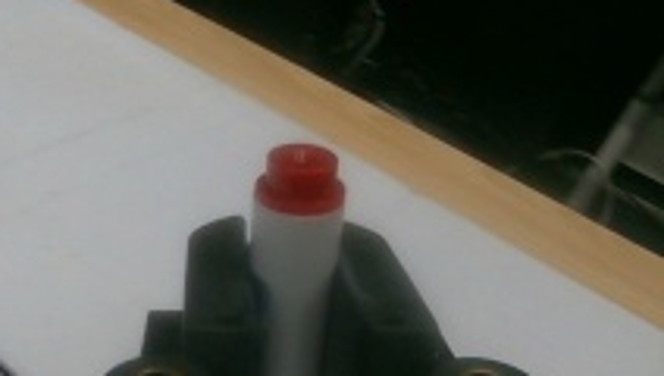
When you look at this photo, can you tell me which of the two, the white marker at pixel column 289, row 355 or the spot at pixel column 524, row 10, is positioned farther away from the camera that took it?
the spot at pixel column 524, row 10
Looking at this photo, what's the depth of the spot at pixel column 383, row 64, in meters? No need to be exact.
1.92 meters
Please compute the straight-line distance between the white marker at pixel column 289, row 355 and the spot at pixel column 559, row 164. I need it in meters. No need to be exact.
1.65 meters
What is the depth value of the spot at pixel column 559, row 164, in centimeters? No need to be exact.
165 centimeters
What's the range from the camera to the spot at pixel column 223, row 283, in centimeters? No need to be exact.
8 centimeters
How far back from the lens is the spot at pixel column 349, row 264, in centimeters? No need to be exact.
9 centimeters
